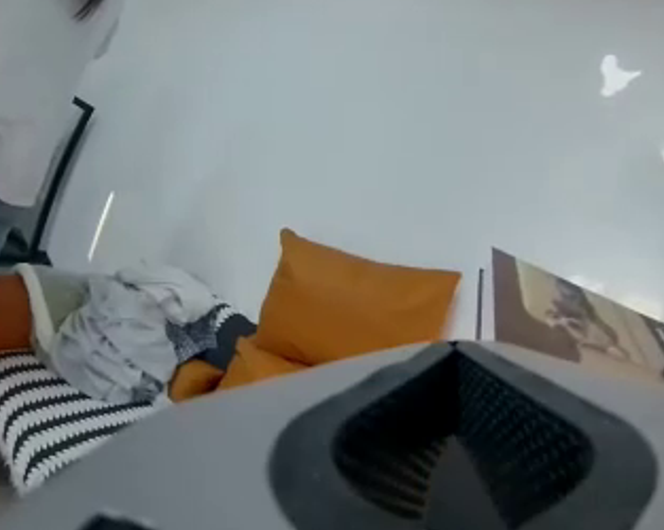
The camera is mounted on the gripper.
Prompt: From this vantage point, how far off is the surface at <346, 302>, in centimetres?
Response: approx. 82.3 cm

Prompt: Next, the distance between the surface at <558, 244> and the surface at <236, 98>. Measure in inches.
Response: approx. 52.8 in

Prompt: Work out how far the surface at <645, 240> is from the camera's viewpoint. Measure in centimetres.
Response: approx. 61.7 cm

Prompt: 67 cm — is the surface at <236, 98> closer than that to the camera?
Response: no

